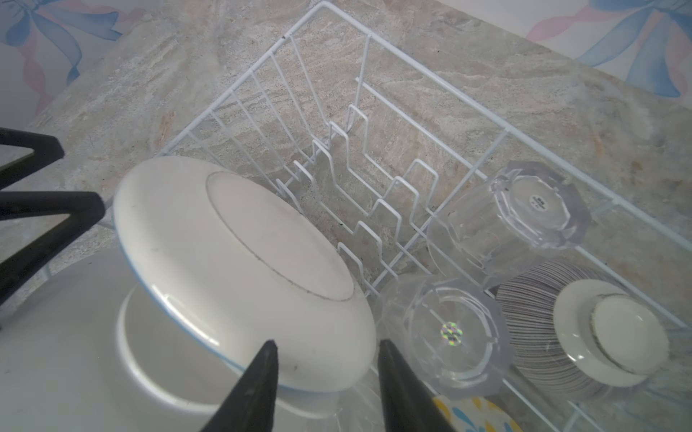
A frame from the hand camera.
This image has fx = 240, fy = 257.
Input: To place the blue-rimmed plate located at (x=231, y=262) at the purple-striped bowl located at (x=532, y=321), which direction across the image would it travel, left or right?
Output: right
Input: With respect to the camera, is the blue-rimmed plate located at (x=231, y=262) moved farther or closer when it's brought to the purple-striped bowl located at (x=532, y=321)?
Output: farther
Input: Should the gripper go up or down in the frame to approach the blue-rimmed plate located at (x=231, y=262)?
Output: up
